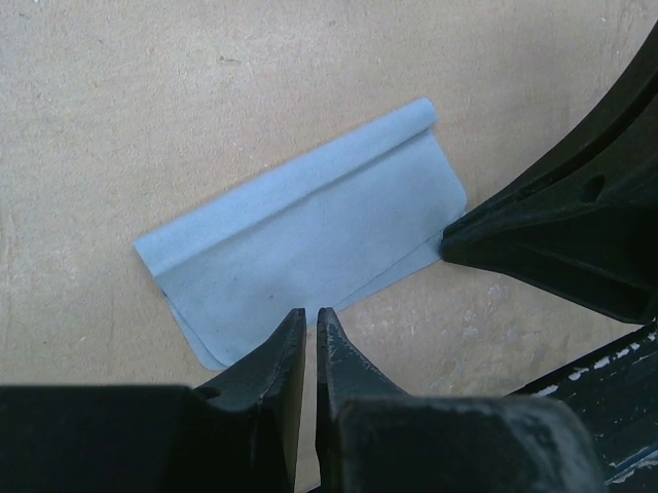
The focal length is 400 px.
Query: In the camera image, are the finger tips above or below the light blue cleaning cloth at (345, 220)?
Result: below
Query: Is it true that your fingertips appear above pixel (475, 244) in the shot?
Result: no
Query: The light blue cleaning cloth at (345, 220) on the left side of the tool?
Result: no
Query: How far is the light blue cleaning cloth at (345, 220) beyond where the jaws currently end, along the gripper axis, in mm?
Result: 46
